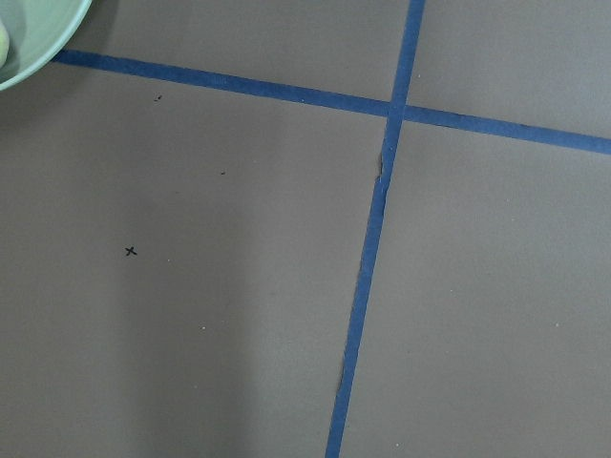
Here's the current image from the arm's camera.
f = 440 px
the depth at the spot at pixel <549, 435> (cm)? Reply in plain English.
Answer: Relative to the camera, the spot at pixel <549, 435> sits at a depth of 33.1 cm.
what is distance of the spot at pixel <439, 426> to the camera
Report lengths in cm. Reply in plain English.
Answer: In camera coordinates, the spot at pixel <439, 426> has a depth of 32.9 cm.
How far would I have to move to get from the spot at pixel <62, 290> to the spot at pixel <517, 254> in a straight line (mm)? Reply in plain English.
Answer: The vector from the spot at pixel <62, 290> to the spot at pixel <517, 254> has a length of 324 mm.
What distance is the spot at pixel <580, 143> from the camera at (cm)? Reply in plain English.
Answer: Seen from the camera, the spot at pixel <580, 143> lies at a depth of 30.3 cm.
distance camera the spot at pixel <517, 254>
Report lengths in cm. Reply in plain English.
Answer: The spot at pixel <517, 254> is at a depth of 31.2 cm.
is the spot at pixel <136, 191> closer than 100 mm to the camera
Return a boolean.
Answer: false
